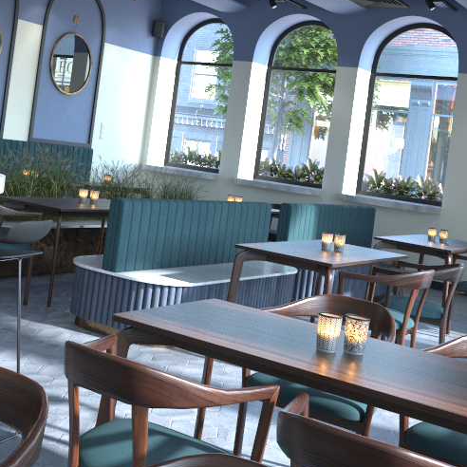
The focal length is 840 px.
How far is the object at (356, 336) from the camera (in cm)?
278.2
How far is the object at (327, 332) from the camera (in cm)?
276.2
